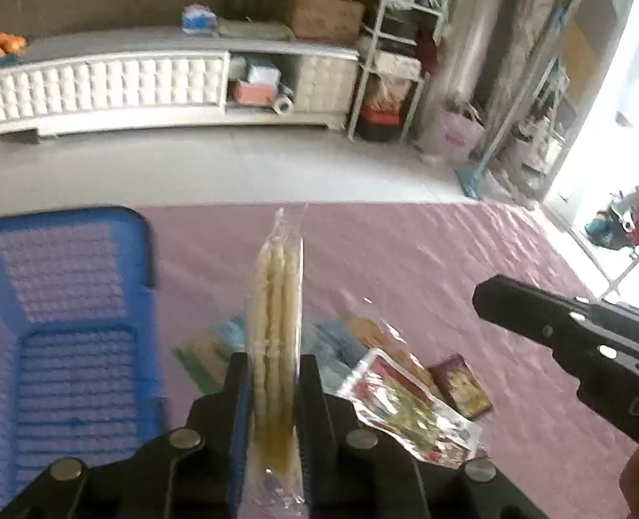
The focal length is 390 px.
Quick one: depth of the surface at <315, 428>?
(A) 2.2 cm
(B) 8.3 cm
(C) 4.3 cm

B

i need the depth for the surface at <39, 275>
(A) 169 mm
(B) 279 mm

B

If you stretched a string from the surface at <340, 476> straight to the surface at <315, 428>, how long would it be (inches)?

0.6 in.

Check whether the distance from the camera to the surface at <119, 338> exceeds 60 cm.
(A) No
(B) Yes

A

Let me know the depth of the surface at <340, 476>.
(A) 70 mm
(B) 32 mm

A

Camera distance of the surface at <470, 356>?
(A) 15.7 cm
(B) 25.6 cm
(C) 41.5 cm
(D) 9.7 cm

C

